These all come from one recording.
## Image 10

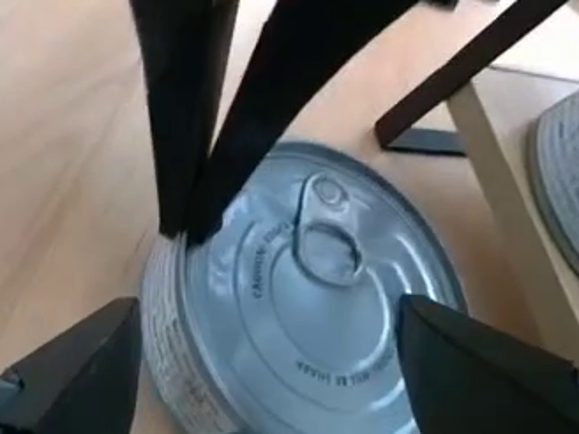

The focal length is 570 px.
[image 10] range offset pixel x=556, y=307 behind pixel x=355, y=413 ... 1.8 inches
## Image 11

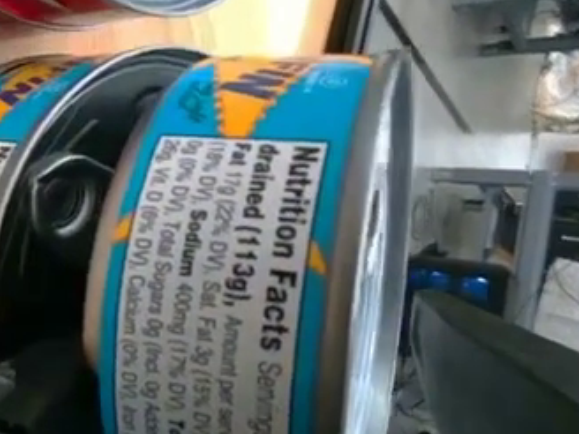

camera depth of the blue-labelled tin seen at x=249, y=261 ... 2.8 inches
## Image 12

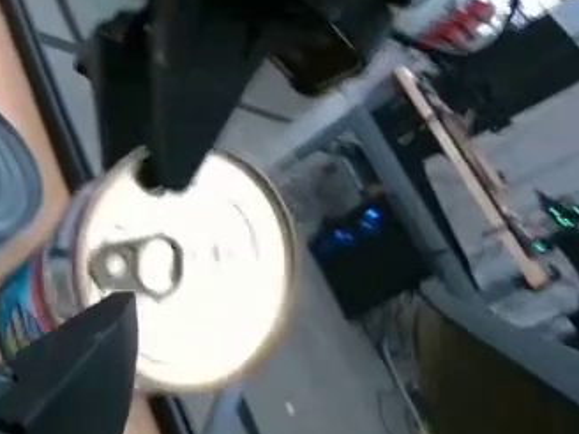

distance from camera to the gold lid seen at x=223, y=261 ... 8.3 inches
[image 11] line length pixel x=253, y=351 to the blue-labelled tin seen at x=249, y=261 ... 0.4 inches
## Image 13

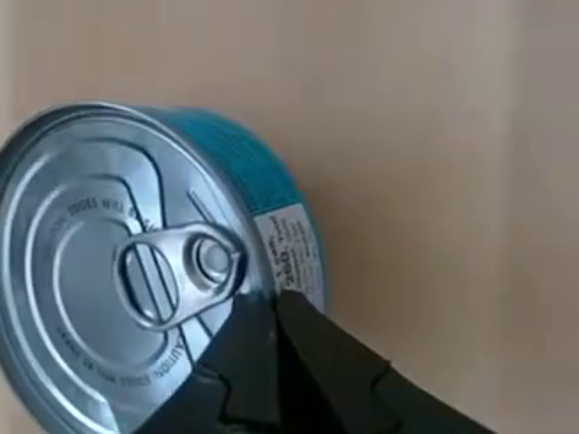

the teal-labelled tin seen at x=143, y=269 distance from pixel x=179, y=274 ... 0.3 inches
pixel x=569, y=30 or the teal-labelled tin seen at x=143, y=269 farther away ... pixel x=569, y=30
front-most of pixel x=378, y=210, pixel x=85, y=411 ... pixel x=85, y=411
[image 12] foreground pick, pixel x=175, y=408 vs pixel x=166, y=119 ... pixel x=166, y=119
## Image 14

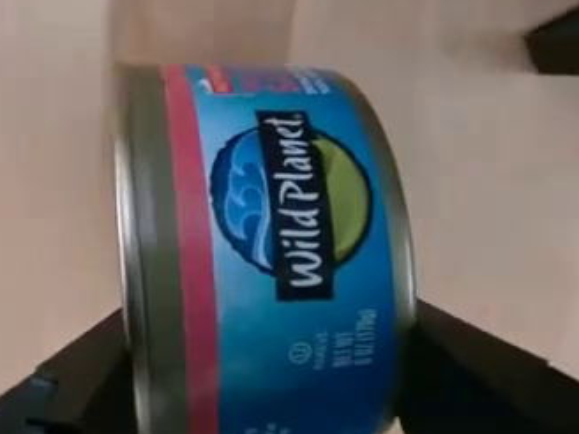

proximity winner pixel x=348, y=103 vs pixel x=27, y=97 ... pixel x=348, y=103
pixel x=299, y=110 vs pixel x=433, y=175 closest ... pixel x=299, y=110
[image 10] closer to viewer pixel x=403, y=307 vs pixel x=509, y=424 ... pixel x=509, y=424
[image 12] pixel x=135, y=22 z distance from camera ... 9.7 inches
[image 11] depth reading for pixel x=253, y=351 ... 2.7 inches
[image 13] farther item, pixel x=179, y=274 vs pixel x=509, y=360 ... pixel x=509, y=360
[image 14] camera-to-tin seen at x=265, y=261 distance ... 3.1 inches
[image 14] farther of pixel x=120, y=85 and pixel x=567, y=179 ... pixel x=567, y=179
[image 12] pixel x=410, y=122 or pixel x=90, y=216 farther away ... pixel x=410, y=122
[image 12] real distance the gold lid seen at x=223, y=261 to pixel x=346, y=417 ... 91.2 inches
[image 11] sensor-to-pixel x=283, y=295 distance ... 2.7 inches
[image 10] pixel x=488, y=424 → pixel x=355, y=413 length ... 2.1 inches
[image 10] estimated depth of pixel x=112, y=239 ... 5.9 inches
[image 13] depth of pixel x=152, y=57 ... 6.2 inches
